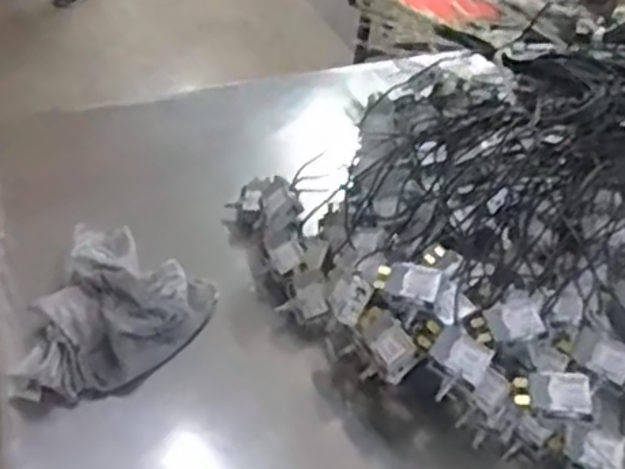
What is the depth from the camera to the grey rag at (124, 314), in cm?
72.4
